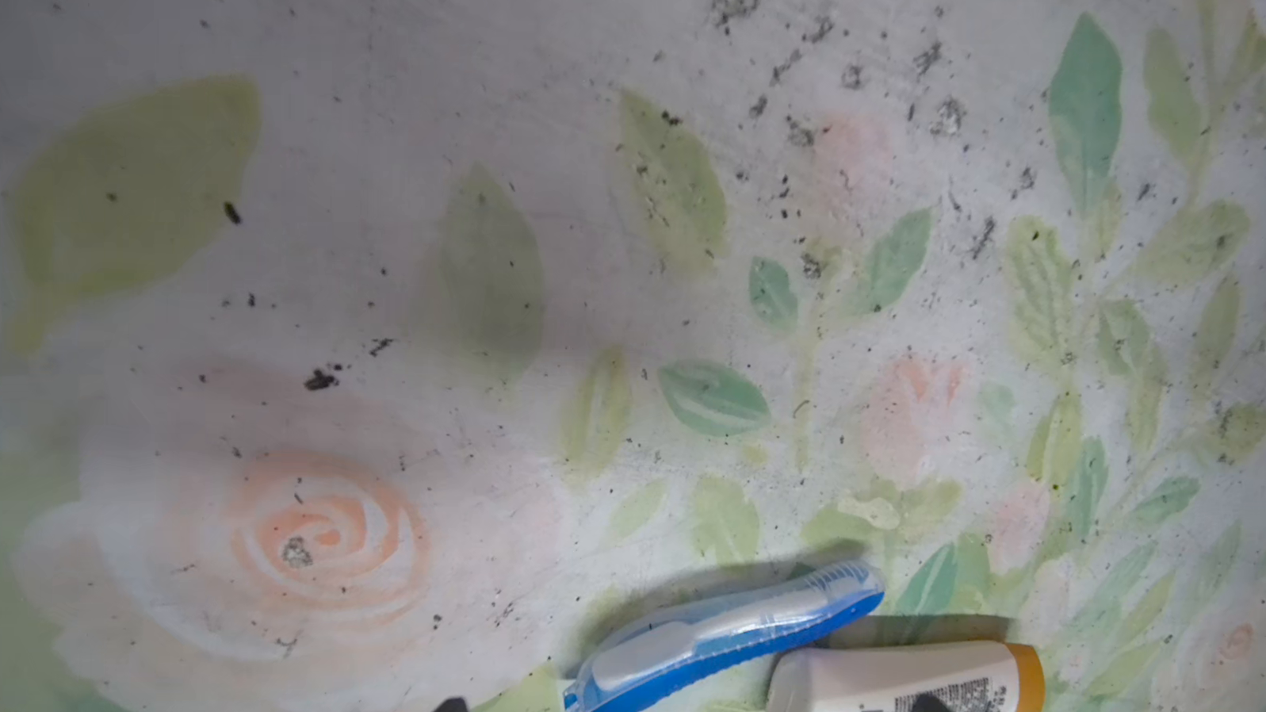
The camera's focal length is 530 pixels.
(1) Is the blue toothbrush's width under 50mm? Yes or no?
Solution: Yes
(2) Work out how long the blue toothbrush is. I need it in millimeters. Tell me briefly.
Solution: About 105mm, I think.
